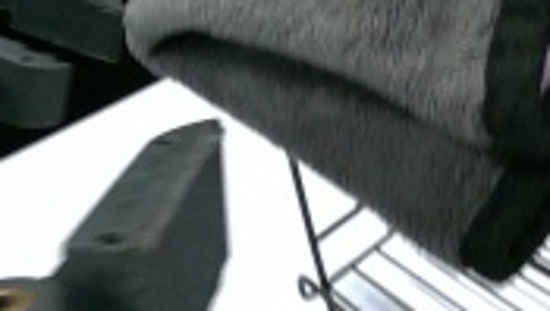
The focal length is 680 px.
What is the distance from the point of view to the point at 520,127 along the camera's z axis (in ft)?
0.405

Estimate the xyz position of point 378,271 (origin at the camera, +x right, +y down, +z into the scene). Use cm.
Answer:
(6.4, 7.0, 41.2)

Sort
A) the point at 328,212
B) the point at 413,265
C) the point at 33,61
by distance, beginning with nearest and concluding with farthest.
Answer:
the point at 33,61
the point at 413,265
the point at 328,212

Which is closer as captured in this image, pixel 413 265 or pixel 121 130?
pixel 413 265

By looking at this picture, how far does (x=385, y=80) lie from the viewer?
0.145m

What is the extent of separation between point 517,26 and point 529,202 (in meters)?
0.035

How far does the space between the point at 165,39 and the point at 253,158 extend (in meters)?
0.331

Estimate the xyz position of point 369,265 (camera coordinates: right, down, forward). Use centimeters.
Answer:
(5.9, 6.7, 41.7)

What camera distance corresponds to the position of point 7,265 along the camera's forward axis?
493mm

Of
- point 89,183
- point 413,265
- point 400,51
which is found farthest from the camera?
point 89,183

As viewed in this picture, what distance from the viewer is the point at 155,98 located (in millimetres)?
637

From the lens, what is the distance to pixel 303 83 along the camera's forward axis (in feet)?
0.549

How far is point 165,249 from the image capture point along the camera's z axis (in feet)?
0.247

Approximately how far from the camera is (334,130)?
16.1cm

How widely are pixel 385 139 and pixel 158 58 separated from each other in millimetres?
86

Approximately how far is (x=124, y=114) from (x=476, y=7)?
1.714 feet

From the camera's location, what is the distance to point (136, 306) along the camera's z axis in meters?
0.071

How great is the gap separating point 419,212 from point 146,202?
3.18 inches

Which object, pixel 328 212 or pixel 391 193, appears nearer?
pixel 391 193

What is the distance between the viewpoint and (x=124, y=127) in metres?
0.608

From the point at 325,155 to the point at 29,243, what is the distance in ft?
1.291

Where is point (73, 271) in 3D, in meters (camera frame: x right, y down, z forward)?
(-0.020, 0.012, 0.072)
